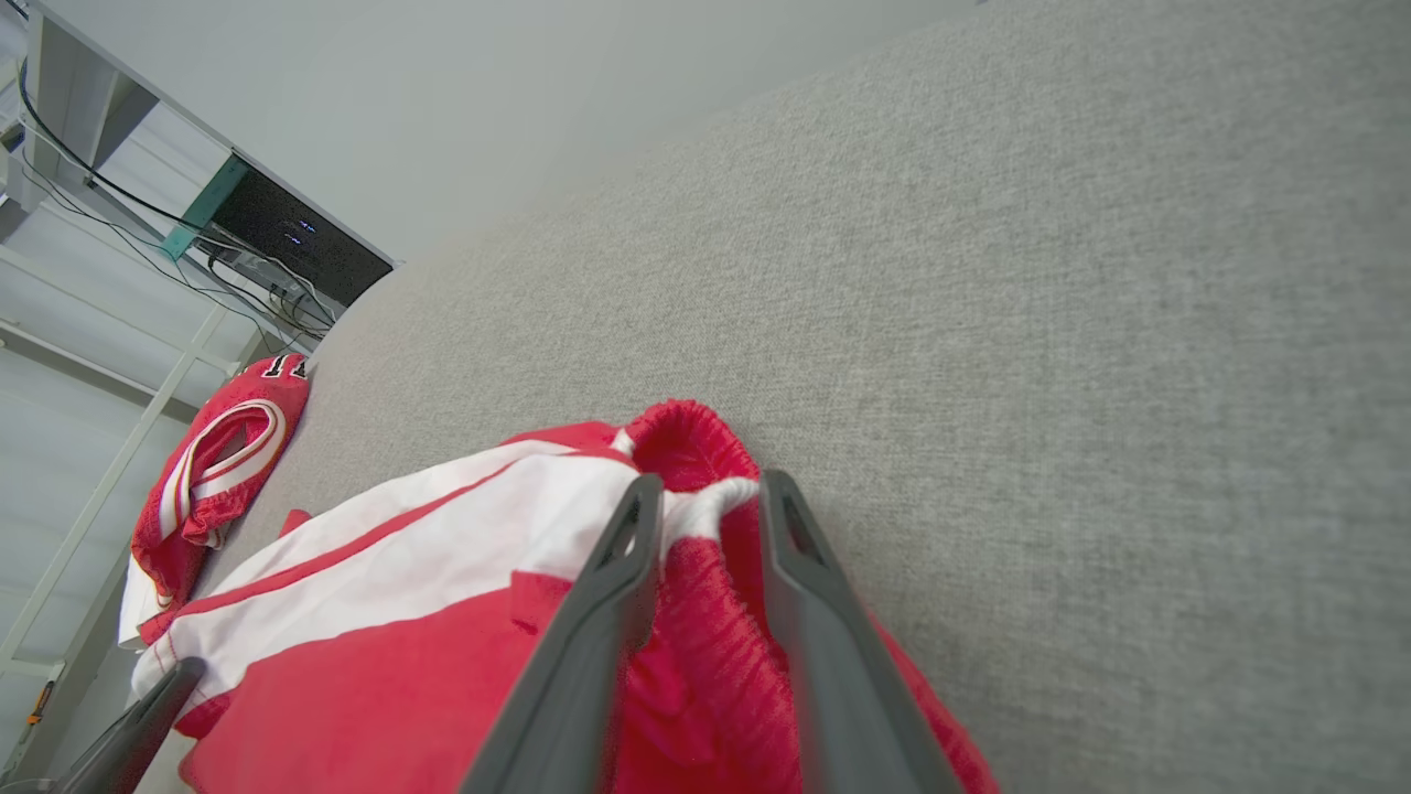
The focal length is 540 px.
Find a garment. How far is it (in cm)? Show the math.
Pixel: (223, 461)
Edge pixels: (163, 469), (237, 516)
Size in the image = sqrt((237 - 163)**2 + (516 - 469)**2) = 88 px
Real size ~ 5.7 cm
Depth = focal length * real size / size in the image = 540 * 5.7 / 88 = 35.0 cm
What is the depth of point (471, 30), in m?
0.535
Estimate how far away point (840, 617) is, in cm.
7.1
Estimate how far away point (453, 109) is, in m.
0.626
